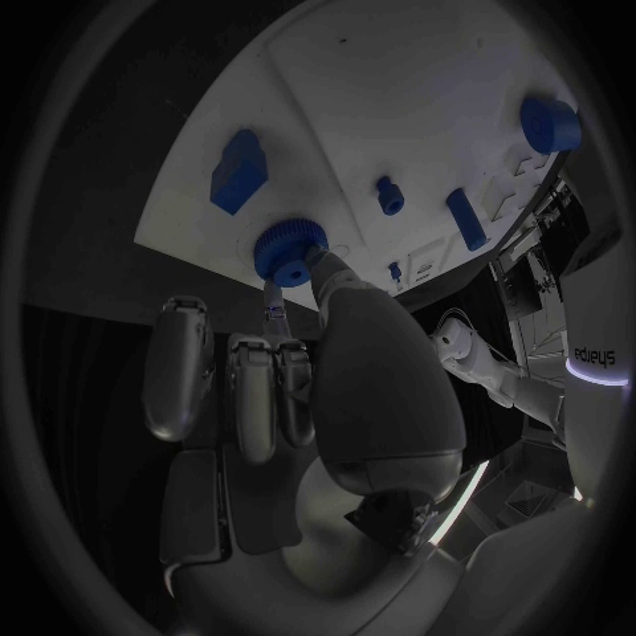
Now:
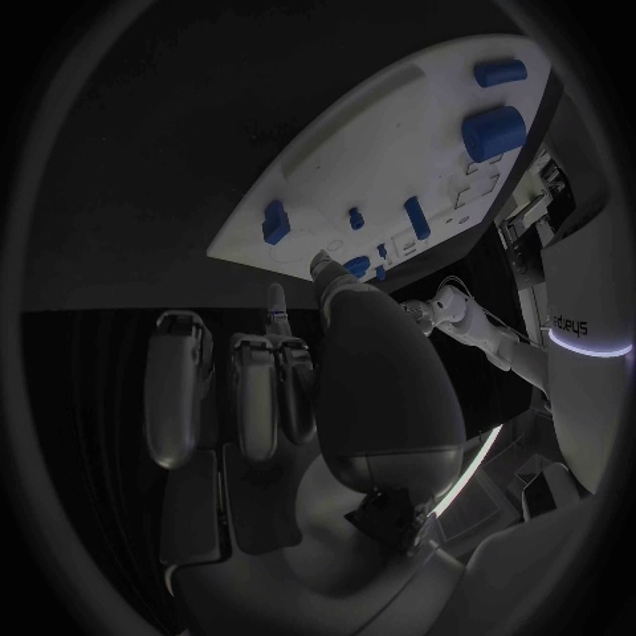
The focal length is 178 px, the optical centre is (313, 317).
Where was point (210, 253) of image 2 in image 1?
[138, 238]
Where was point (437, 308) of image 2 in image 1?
[442, 344]
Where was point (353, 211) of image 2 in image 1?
[383, 183]
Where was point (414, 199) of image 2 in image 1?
[460, 192]
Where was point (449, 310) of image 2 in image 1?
[455, 346]
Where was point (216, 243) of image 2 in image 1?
[148, 218]
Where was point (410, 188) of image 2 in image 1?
[460, 173]
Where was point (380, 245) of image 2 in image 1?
[393, 264]
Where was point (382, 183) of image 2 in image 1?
[435, 144]
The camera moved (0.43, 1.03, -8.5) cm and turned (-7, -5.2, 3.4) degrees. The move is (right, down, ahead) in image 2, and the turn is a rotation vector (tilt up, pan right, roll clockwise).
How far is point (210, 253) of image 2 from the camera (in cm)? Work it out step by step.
Match in image 1: (138, 238)
Lens distortion: too large to triangulate
Depth by eye ≈ 16.7 cm
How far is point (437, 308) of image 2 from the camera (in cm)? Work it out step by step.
Match in image 1: (442, 344)
Lens distortion: too large to triangulate
Depth by eye ≈ 42.3 cm
